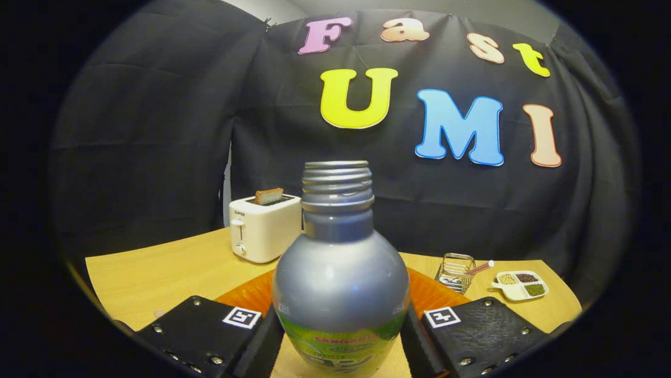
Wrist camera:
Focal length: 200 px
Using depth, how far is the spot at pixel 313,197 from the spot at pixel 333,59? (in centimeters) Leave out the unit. 92.1
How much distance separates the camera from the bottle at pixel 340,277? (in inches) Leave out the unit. 2.8
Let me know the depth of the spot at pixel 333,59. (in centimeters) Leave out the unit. 72.3
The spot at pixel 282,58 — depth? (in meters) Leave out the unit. 0.830
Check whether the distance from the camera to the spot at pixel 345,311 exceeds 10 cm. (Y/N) N.
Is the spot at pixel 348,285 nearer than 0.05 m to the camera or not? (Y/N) N.
